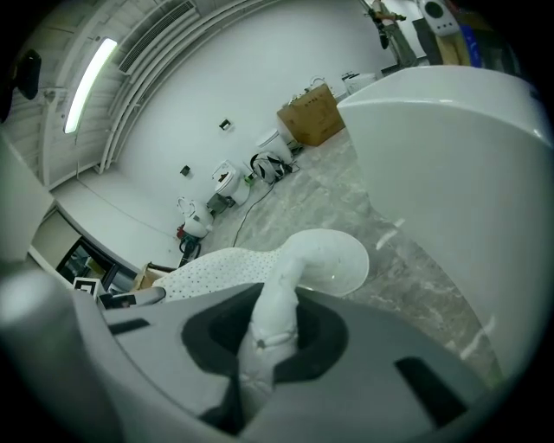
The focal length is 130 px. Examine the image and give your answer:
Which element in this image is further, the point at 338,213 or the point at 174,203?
the point at 174,203

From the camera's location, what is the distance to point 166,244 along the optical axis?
83.67 inches

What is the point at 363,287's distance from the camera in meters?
0.47

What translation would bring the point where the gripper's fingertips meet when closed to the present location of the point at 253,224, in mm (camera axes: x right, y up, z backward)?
(-180, 10, -1305)

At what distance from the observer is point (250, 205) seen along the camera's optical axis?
176.6 cm

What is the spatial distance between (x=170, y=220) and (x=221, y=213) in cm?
120.2

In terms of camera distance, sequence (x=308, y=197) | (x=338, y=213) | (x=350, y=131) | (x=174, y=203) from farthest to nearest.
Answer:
(x=174, y=203) → (x=308, y=197) → (x=338, y=213) → (x=350, y=131)

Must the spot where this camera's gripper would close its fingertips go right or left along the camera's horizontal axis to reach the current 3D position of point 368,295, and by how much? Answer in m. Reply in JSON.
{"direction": "right", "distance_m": 0.423}

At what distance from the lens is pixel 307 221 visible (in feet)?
3.07

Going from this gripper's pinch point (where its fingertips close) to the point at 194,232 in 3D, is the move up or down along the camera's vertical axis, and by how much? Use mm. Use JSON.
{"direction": "down", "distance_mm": 160}

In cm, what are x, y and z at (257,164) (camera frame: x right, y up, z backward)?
(-16.5, 71.8, -160.6)

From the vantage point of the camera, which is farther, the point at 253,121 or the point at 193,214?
the point at 193,214

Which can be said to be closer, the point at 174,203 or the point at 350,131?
the point at 350,131

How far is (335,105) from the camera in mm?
1261

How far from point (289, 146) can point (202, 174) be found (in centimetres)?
170.3

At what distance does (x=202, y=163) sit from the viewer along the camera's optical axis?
2179 mm

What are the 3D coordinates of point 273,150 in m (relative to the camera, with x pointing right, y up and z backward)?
(0.035, 0.903, -1.581)

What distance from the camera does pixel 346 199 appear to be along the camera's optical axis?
0.81 m

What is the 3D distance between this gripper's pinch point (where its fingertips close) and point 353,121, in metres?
0.56

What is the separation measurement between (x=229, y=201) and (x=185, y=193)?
105.8cm

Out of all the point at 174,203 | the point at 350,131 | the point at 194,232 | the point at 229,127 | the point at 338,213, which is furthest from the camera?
the point at 174,203

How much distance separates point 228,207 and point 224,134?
130.2 centimetres

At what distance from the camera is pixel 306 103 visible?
1234 mm

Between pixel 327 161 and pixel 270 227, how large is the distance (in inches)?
35.37

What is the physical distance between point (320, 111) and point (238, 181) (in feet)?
4.98

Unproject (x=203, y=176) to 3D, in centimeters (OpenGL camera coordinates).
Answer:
(-129.4, 85.1, -233.0)

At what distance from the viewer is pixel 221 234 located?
1837 millimetres
